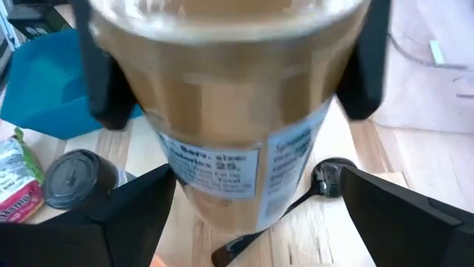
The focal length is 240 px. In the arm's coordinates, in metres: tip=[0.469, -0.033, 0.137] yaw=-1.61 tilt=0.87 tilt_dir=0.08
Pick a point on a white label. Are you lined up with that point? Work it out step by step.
White label: at (221, 167)
Spot straight below the gripper: (260, 176)
Error right in the picture ≈ -0.007 m
Error up in the picture ≈ -0.014 m (measured in the arm's xy plane; from this camera angle, the point appears above the landing spot)
Picture right, in the arm's axes = (cos(yaw), sin(yaw)) = (cos(-1.61), sin(-1.61)) = (-0.039, -0.999)
Picture up, in the arm's axes = (-sin(yaw), cos(yaw)) = (0.999, -0.039)
Move = error right × picture right + error up × picture up = -0.007 × (-0.039, -0.999) + (-0.014) × (0.999, -0.039) = (-0.014, 0.008) m
Goal = tip + move = (0.469, -0.033) + (-0.014, 0.008) = (0.455, -0.025) m
Distance to move = √((-0.014)² + 0.008²) = 0.016 m
Lined up (within 0.02 m)? 0.016 < 0.02, so yes
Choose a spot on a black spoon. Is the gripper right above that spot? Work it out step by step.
Black spoon: at (311, 188)
Spot straight below the gripper: (260, 176)
Error right in the picture ≈ 0.044 m
Error up in the picture ≈ 0.032 m (measured in the arm's xy plane; from this camera angle, the point appears below the landing spot)
Picture right, in the arm's axes = (cos(yaw), sin(yaw)) = (cos(-1.61), sin(-1.61)) = (-0.039, -0.999)
Picture up, in the arm's axes = (-sin(yaw), cos(yaw)) = (0.999, -0.039)
Move = error right × picture right + error up × picture up = 0.044 × (-0.039, -0.999) + 0.032 × (0.999, -0.039) = (0.030, -0.045) m
Goal = tip + move = (0.469, -0.033) + (0.030, -0.045) = (0.499, -0.078) m
Distance to move = √(0.030² + (-0.045)²) = 0.054 m
Lined up (within 0.02 m)? 0.054 ≥ 0.02, so no
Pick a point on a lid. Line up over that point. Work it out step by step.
Lid: at (71, 176)
Spot straight below the gripper: (260, 176)
Error right in the picture ≈ -0.136 m
Error up in the picture ≈ 0.019 m
Picture right, in the arm's axes = (cos(yaw), sin(yaw)) = (cos(-1.61), sin(-1.61)) = (-0.039, -0.999)
Picture up, in the arm's axes = (-sin(yaw), cos(yaw)) = (0.999, -0.039)
Move = error right × picture right + error up × picture up = -0.136 × (-0.039, -0.999) + 0.019 × (0.999, -0.039) = (0.024, 0.135) m
Goal = tip + move = (0.469, -0.033) + (0.024, 0.135) = (0.493, 0.102) m
Distance to move = √(0.024² + 0.135²) = 0.137 m
Lined up already (within 0.02 m)? 0.137 ≥ 0.02, so no
